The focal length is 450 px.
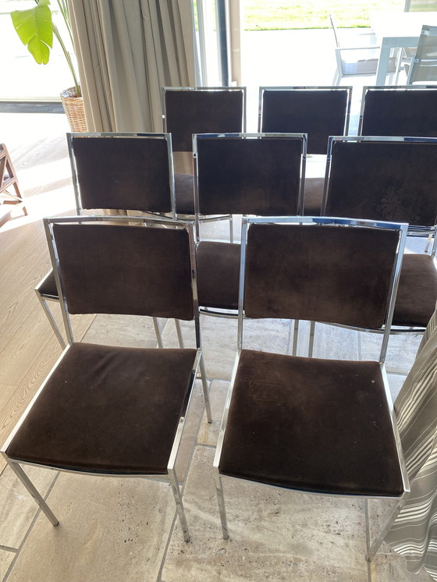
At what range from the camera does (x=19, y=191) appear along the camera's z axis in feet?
10.2

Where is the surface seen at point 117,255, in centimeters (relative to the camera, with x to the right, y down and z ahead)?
(-30, -11, 135)

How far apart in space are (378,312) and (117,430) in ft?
2.62

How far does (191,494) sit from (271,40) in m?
3.82

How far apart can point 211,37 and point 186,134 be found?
142 centimetres

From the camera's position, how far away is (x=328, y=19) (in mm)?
3197

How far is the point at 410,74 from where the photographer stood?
3.10 metres

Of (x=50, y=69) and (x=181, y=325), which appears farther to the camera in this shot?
(x=50, y=69)

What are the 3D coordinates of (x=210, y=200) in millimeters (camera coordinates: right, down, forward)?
(-35, -386, 1914)

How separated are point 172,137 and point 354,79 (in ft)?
7.01

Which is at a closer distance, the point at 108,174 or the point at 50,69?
the point at 108,174

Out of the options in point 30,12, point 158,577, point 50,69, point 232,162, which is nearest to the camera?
point 158,577

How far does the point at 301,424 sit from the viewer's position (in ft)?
3.85

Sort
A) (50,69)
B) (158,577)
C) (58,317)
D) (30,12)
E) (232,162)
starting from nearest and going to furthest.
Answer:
(158,577) → (232,162) → (58,317) → (30,12) → (50,69)

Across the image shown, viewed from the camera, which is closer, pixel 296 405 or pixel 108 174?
pixel 296 405

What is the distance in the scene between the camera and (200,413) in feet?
5.67

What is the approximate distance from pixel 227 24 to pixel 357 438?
3.37 m

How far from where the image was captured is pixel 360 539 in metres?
1.35

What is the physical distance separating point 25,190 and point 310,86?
2.31 meters

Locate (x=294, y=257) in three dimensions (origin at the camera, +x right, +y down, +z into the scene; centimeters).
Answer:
(22, -10, 130)

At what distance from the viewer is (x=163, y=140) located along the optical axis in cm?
187

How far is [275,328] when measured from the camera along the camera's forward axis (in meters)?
2.09

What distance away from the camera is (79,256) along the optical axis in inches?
53.5
